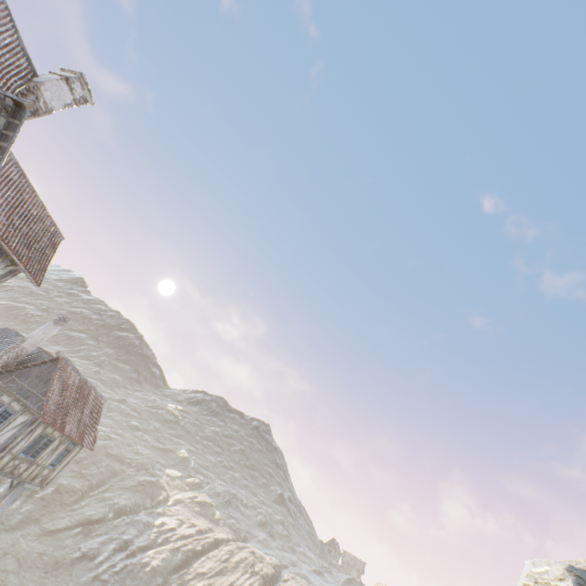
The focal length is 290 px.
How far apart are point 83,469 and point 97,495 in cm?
548

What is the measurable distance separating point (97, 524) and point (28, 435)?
3042cm

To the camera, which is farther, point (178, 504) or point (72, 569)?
point (178, 504)

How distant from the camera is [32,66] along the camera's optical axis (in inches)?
529

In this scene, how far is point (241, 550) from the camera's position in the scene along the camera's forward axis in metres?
44.4

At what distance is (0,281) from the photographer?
1321 cm

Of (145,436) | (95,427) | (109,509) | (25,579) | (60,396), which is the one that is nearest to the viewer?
(60,396)

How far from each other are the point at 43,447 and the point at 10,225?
1352 centimetres

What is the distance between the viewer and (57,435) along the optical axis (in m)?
18.3

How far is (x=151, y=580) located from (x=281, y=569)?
24.1 metres

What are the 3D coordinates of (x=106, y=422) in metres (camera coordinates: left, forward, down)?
(39.83, 62.62, 27.69)

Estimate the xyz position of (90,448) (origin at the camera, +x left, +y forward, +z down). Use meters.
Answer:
(14.76, 21.33, 11.30)

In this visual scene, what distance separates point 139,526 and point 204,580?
36.1ft

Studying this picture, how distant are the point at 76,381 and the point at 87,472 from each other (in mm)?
34809

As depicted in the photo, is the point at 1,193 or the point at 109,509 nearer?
the point at 1,193

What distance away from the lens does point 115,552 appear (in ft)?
110

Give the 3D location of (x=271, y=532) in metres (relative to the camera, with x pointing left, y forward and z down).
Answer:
(4.60, 62.62, 51.18)

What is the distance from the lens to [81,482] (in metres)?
40.7

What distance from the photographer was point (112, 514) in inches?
1528

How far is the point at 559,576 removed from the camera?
607 inches

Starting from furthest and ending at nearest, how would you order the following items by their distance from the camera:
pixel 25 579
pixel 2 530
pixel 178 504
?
pixel 178 504 → pixel 2 530 → pixel 25 579

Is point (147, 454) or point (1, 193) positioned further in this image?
point (147, 454)

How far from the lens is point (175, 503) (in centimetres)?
5019
